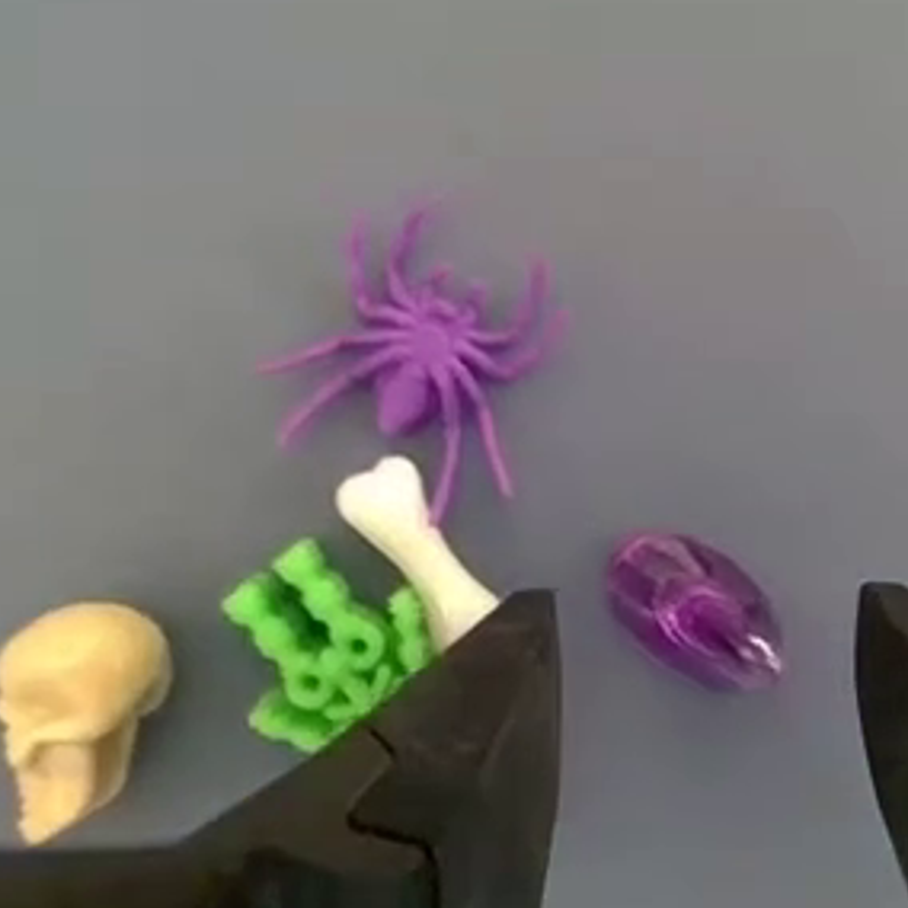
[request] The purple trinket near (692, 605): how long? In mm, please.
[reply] about 24 mm
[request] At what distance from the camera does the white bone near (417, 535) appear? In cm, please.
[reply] about 11.9 cm
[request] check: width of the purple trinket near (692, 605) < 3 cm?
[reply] yes
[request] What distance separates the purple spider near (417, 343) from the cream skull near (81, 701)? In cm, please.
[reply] about 5.2 cm
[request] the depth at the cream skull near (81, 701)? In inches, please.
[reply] about 4.2 in
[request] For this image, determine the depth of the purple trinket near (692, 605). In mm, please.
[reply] about 126 mm
